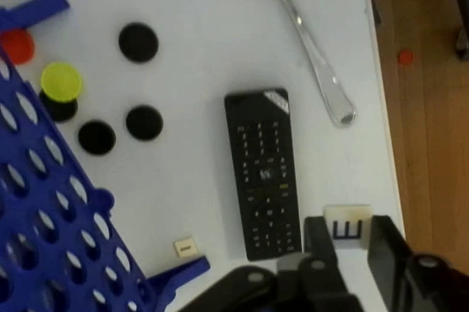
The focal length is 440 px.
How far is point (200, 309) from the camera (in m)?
0.106
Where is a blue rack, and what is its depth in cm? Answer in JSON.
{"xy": [24, 299], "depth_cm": 25.0}
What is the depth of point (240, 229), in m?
0.437
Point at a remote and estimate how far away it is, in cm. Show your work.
Position in the image: (257, 109)
Edges: (236, 178), (294, 171)
Size in the image = √((294 − 236)² + (178 − 171)²) = 58 px
Actual size ≈ 5.3 cm
Depth = focal length × actual size / size in the image = 440 × 5.3 / 58 = 40.2 cm
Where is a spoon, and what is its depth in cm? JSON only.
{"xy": [338, 104], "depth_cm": 38.9}
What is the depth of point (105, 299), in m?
0.333
